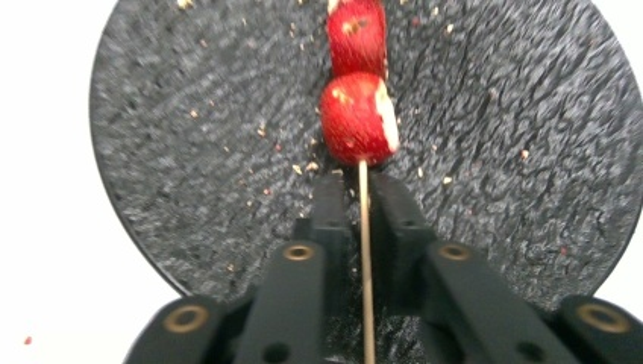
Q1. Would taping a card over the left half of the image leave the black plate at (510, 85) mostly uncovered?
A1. yes

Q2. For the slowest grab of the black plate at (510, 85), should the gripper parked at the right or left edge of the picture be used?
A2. left

